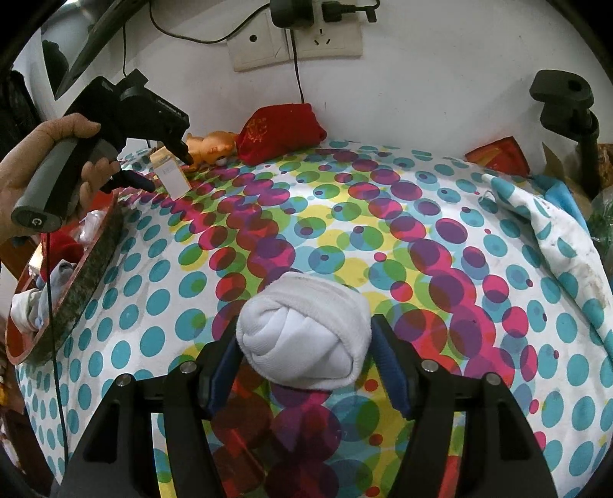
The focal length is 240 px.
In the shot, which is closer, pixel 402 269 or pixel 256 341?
pixel 256 341

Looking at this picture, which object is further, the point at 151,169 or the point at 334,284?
the point at 151,169

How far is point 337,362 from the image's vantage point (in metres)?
0.087

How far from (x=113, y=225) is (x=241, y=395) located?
9.76 inches

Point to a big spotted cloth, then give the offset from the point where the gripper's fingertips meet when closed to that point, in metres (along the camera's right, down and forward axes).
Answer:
(441,238), offset (0.099, -0.053, 0.025)

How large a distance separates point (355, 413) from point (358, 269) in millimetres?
87

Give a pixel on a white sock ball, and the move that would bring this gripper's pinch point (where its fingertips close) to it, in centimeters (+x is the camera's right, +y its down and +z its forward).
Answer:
(305, 331), offset (-0.2, -1.0, -4.5)

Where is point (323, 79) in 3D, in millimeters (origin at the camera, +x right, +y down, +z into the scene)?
(21, -211, 217)

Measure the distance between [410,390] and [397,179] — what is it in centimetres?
19.4

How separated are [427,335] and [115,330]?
22.6 centimetres

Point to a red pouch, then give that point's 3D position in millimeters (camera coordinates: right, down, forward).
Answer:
(282,132), at (-27, -143, 238)

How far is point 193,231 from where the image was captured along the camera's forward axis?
0.201 metres

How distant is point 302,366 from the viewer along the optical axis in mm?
84

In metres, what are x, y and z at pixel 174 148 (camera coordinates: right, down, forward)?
(-0.148, -0.124, 0.213)

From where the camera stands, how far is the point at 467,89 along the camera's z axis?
15.9 cm

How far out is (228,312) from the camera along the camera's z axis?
0.142m

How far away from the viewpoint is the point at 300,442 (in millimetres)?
88

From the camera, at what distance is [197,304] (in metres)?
0.149

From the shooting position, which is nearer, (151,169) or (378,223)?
(378,223)

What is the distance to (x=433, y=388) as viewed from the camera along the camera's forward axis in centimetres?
6.0
